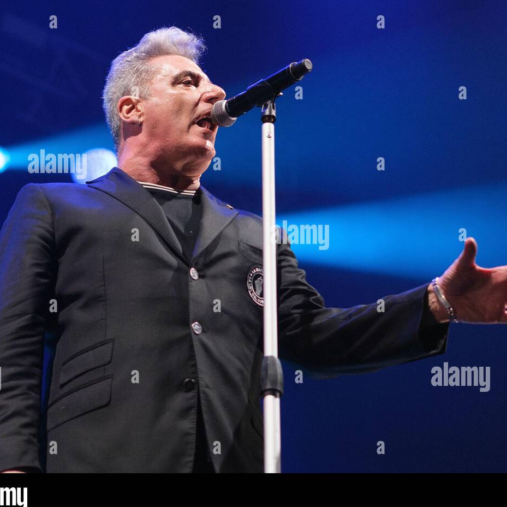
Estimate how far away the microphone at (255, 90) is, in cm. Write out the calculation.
Edges: (212, 119), (312, 65)
Actual size across the line of sight ≈ 26.2 cm
Size in the image = √((312 - 212)² + (119 - 65)²) = 114 px
Focal length ≈ 770 px
Distance from the camera = focal length · actual size / size in the image = 770 · 26.2 / 114 = 177.0 cm
